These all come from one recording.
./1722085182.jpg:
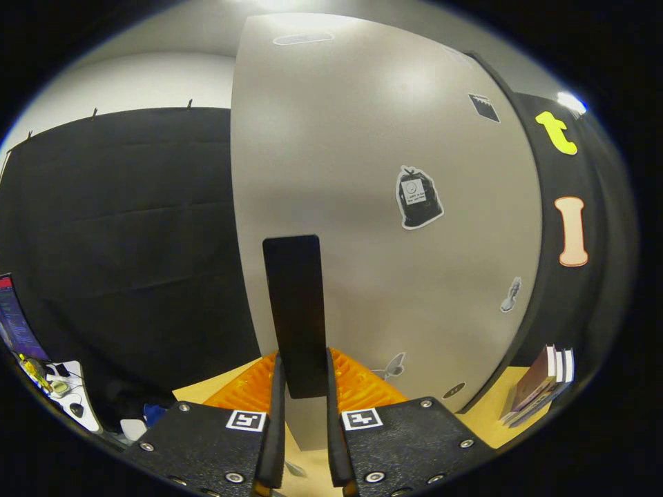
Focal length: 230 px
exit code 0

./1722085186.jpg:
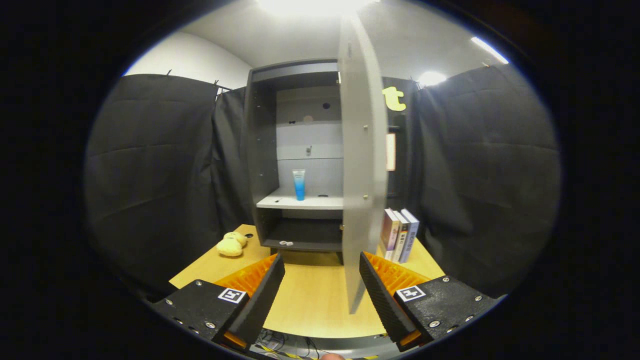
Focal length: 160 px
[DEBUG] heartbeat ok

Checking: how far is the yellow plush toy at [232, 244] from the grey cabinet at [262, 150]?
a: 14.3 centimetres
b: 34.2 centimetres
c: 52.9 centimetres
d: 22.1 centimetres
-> c: 52.9 centimetres
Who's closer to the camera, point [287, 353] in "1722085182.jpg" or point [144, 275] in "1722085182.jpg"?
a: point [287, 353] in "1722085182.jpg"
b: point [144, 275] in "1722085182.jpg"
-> a: point [287, 353] in "1722085182.jpg"
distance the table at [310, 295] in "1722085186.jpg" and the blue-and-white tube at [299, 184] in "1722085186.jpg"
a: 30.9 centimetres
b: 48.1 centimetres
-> b: 48.1 centimetres
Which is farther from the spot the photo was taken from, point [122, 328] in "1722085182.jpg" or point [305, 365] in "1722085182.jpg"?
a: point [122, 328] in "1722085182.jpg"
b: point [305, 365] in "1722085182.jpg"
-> a: point [122, 328] in "1722085182.jpg"
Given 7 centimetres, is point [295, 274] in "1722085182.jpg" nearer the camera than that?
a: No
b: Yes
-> a: No
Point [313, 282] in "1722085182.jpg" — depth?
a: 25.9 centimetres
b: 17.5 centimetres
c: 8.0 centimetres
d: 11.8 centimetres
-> d: 11.8 centimetres
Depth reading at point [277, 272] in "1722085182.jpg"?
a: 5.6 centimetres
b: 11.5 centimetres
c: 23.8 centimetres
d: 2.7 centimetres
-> b: 11.5 centimetres
